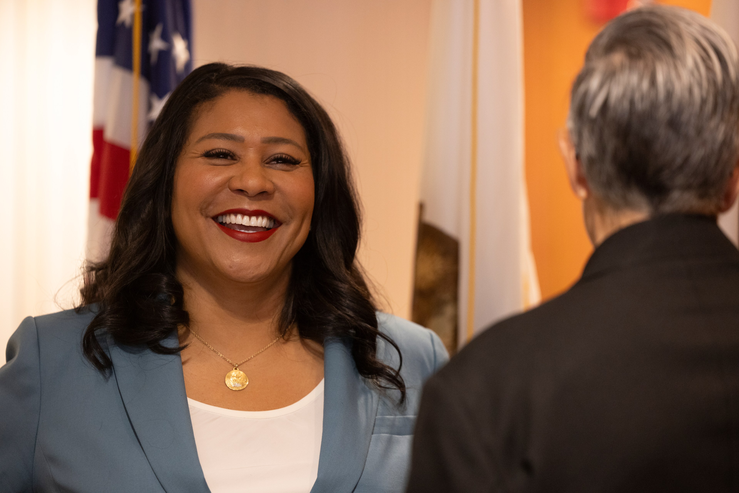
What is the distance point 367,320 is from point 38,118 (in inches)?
89.5

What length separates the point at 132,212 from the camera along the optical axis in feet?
6.15

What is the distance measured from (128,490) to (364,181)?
8.30 feet

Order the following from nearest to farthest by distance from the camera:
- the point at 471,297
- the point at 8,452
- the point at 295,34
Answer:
the point at 8,452, the point at 471,297, the point at 295,34

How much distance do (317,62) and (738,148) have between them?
3.16 metres

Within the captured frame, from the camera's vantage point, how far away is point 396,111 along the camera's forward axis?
3812mm

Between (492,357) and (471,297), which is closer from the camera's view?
(492,357)

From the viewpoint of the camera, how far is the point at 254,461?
5.26 feet

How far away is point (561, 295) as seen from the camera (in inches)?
32.3

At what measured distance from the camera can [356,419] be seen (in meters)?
1.70

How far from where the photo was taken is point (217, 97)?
1.87 m

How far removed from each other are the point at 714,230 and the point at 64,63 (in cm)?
331

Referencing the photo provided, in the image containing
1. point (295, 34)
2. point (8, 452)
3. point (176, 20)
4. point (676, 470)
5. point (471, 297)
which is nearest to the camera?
point (676, 470)

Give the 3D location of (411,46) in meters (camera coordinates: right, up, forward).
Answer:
(0.24, 1.15, 3.80)

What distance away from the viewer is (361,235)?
2.17 meters

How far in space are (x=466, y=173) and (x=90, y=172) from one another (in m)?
1.68

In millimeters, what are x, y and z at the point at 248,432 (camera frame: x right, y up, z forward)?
(-300, -460, 1639)

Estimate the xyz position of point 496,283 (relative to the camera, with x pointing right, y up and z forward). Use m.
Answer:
(0.50, -0.15, 2.61)

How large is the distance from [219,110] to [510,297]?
1.35 metres

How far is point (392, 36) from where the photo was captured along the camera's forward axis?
3.80 meters

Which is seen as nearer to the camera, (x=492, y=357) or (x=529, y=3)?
(x=492, y=357)

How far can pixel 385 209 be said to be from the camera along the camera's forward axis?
3809mm
